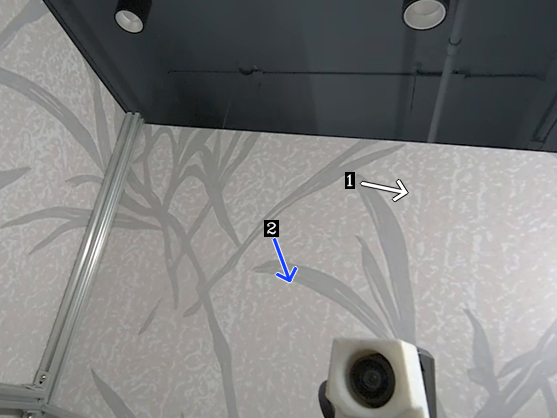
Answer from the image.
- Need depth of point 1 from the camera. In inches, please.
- 31.8 inches
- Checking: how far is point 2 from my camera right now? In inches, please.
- 30.8 inches
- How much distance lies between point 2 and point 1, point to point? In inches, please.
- 9.3 inches
